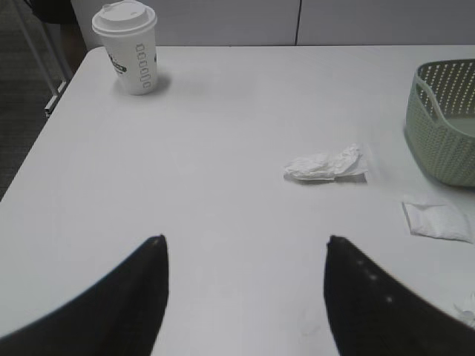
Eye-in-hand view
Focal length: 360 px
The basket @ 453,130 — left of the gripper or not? No
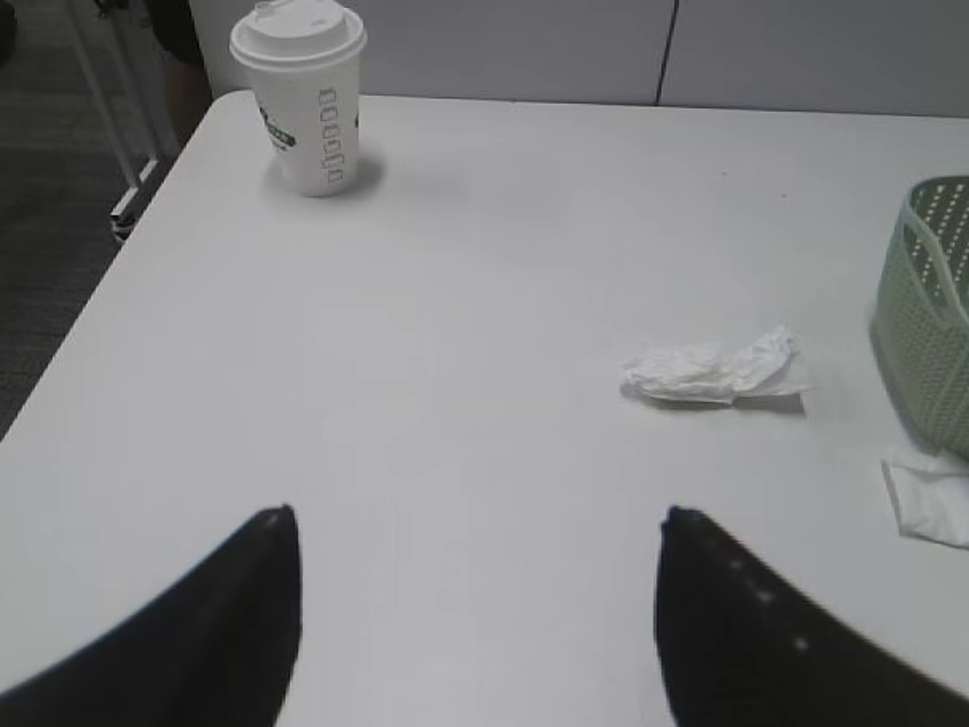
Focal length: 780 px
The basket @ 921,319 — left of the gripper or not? No
